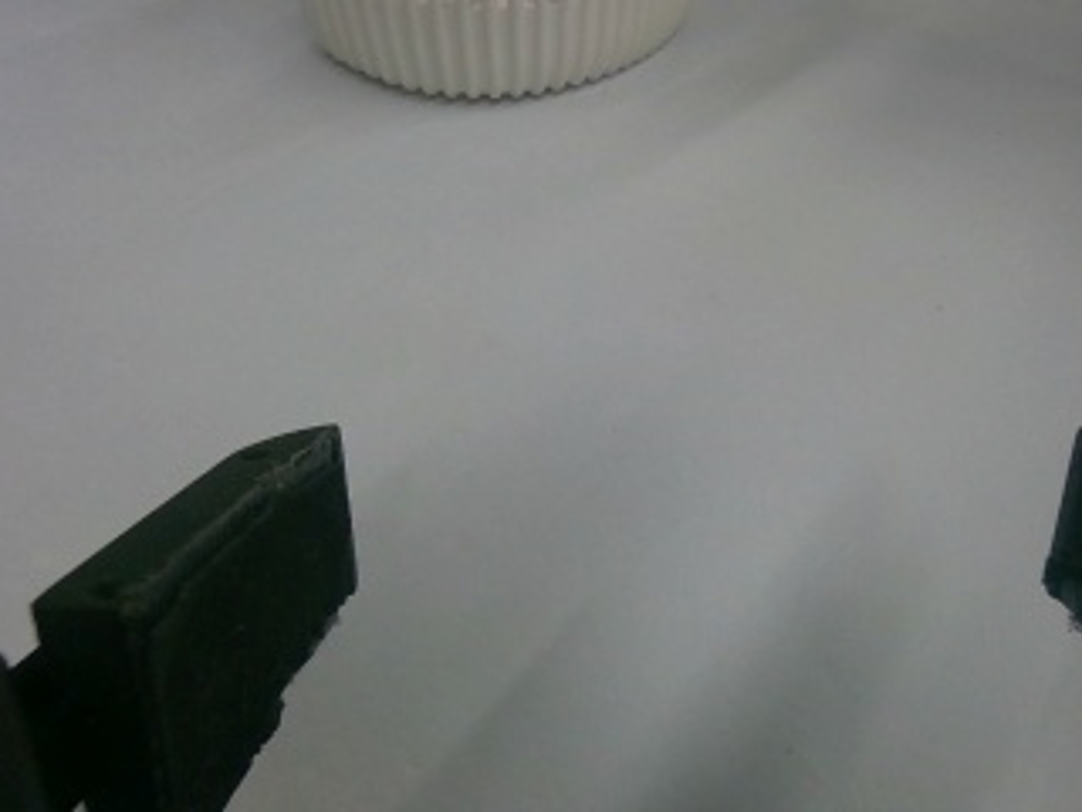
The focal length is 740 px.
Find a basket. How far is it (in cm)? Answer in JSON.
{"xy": [498, 38], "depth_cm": 22.5}
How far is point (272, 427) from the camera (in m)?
0.159
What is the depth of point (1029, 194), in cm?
24.1
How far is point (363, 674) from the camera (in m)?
0.128
